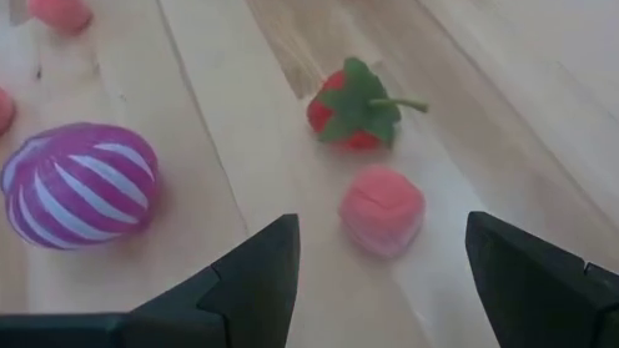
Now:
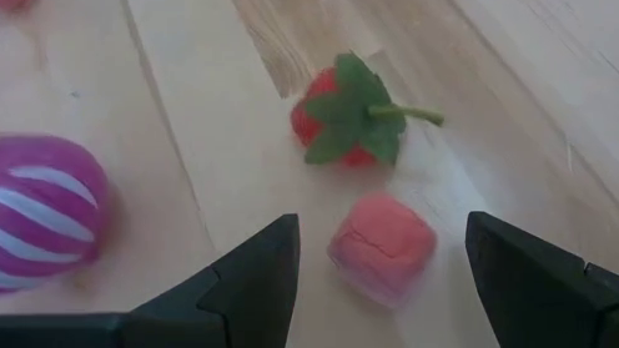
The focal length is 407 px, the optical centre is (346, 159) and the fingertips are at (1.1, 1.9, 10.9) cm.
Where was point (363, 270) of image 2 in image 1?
[366, 220]
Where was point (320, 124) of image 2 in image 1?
[330, 111]
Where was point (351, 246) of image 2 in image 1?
[355, 204]
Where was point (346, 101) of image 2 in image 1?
[351, 95]
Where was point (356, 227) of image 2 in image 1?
[360, 188]
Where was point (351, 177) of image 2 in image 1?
[355, 159]
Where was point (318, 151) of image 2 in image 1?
[330, 132]
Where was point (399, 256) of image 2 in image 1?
[394, 208]
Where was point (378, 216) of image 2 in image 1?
[378, 180]
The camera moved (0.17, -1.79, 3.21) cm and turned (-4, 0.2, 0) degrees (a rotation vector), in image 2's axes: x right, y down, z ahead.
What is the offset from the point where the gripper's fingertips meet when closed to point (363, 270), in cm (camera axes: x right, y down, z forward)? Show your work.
Same point in image 1: (366, 220)
Lens distortion: small
With the camera's turn undone = (366, 220) rotated by (4, -0.2, 0) degrees = (364, 191)
Parallax in y = 191 - 270 = -79 px
Pixels from centre = 191 - 159 = 32 px
Depth = (focal length * move down - pixels from centre * move ahead) / parallax = (407 * (-1.79) - 32 * 3.21) / (-79) = (-728.53 - 102.72) / (-79) = -831.25 / (-79) = 10.5 cm
Right of the camera = (x - centre x) * depth / focal length = (363 - 346) * 10.5 / 407 = 0.4 cm
Down from the camera = (y - centre y) * depth / focal length = (270 - 159) * 10.5 / 407 = 2.9 cm
From the fingertips = (right, down, depth) - fingertips = (0.4, 2.9, 10.5) - (1.1, 1.9, 10.9) = (-0.7, 1.0, -0.4) cm
Would closing now pinch that exact spot? yes
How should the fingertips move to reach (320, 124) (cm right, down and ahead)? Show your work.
Same point in image 1: (330, 111)
Lens distortion: small
With the camera's turn undone = (330, 111) rotated by (4, -0.2, 0) degrees = (328, 82)
Parallax in y = 82 - 124 = -42 px
Pixels from centre = 82 - 159 = -77 px
Depth = (focal length * move down - pixels from centre * move ahead) / parallax = (407 * (-1.79) - (-77) * 3.21) / (-42) = (-728.53 - (-247.17)) / (-42) = -481.36 / (-42) = 11.5 cm
Right of the camera = (x - centre x) * depth / focal length = (320 - 346) * 11.5 / 407 = -0.7 cm
Down from the camera = (y - centre y) * depth / focal length = (124 - 159) * 11.5 / 407 = -1.0 cm
From the fingertips = (right, down, depth) - fingertips = (-0.7, -1.0, 11.5) - (1.1, 1.9, 10.9) = (-1.8, -2.9, 0.6) cm
Would closing now pinch that exact spot? no
